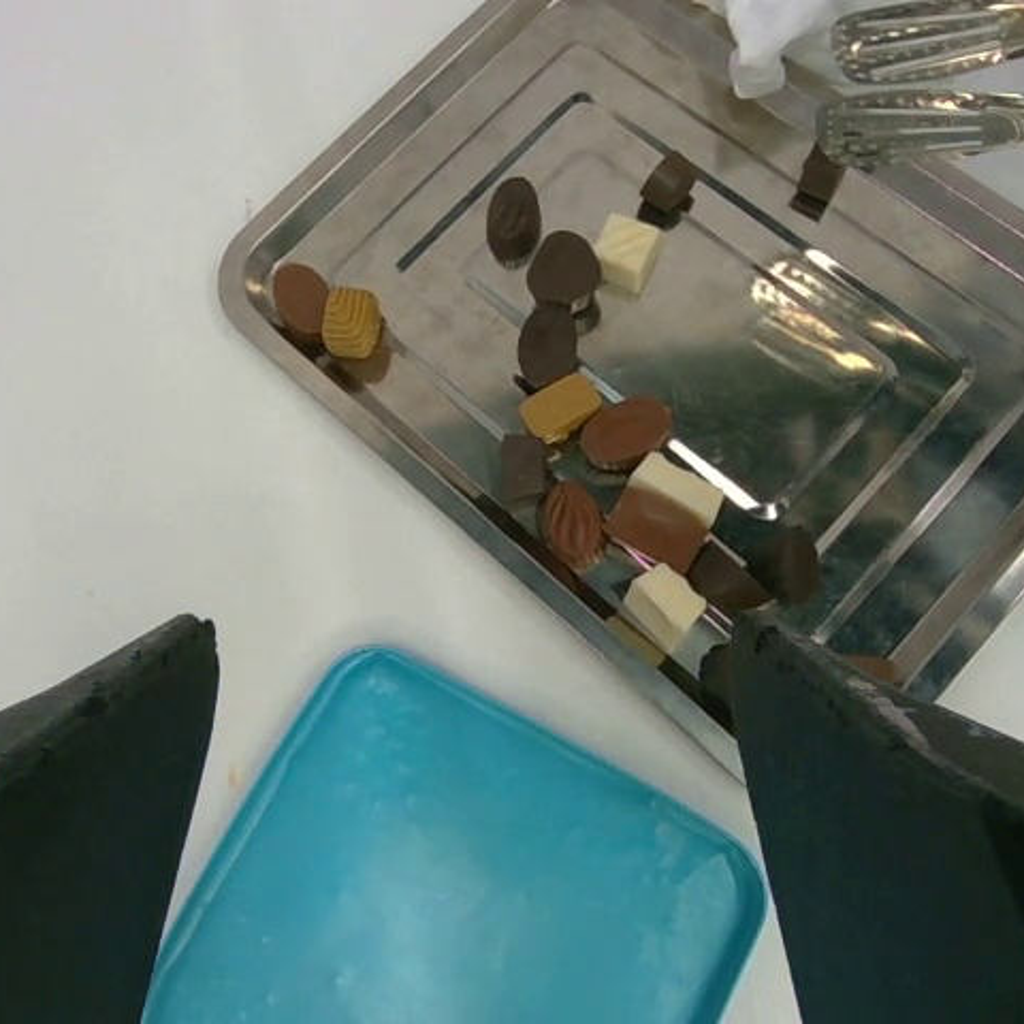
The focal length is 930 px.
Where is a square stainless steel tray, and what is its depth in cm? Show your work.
Position in the image: (916, 372)
Edge pixels: (418, 64), (1015, 600)
Span in pixels = sqrt((1015 - 418)**2 + (600 - 64)**2) = 802 px
Physical span ~ 35.2 cm
Depth = focal length * physical span / span in pixels = 930 * 35.2 / 802 = 40.8 cm
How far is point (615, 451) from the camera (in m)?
0.366
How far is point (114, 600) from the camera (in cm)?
39.0
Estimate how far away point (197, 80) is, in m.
0.459
